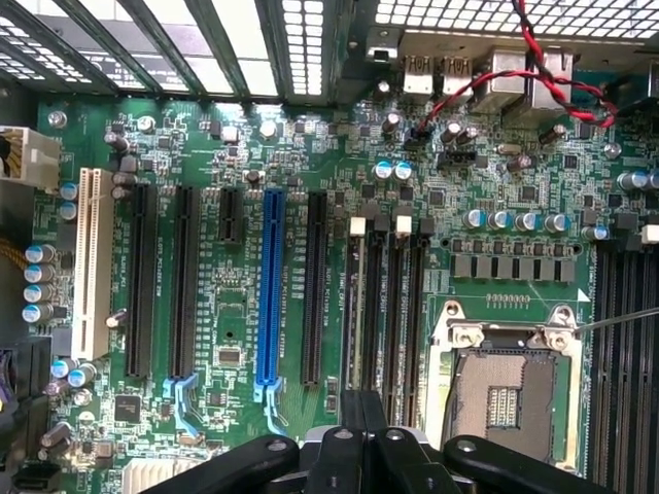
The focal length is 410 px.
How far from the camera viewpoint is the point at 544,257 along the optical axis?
7.81 inches

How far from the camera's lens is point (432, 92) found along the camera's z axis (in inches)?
7.30

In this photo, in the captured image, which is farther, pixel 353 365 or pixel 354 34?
pixel 353 365

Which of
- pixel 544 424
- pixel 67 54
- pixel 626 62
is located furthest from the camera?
pixel 544 424

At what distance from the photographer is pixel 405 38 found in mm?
167

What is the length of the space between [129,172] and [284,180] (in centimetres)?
7.4

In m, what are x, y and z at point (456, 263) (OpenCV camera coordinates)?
(0.061, 0.006, 0.194)

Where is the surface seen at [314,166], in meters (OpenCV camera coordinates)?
(-0.007, -0.042, 0.197)

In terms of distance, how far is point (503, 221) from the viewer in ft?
0.628

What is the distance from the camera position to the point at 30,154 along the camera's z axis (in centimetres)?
17.1

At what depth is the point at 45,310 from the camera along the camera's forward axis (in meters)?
0.189

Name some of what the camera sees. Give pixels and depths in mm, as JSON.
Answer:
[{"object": "CPU socket", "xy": [504, 387], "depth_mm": 198}]

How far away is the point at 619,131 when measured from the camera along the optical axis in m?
0.201

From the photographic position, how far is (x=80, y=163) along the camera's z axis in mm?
193

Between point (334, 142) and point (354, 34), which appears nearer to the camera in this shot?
point (354, 34)

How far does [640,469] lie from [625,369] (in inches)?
1.98

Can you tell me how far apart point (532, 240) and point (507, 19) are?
3.99 inches

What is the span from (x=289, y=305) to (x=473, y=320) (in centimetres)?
9.0
